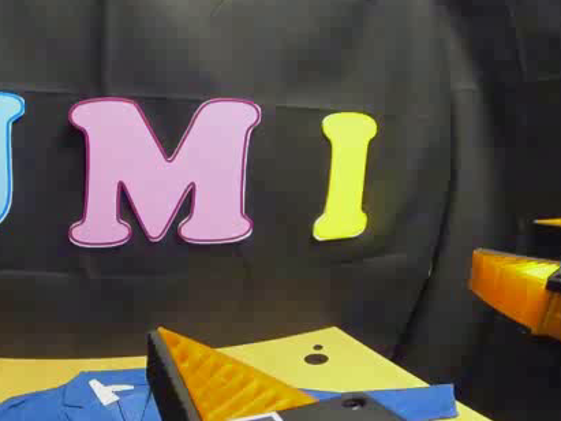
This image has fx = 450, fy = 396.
1. i need the depth for the point at column 341, row 358
(in inches)
36.6 inches, roughly.
2. Is the point at column 392, row 175 or is the wooden table at column 344, row 362 the farther one from the camera?
The point at column 392, row 175 is further away.
3. What depth would a depth sensor at the camera report for the point at column 279, row 190? (in inches)
Maybe 36.3 inches.
4. Depth estimate for the point at column 386, row 327, please. (in inches)
I'd say 47.1 inches.
5. depth of the point at column 406, row 284
(in inches)
About 47.0 inches.
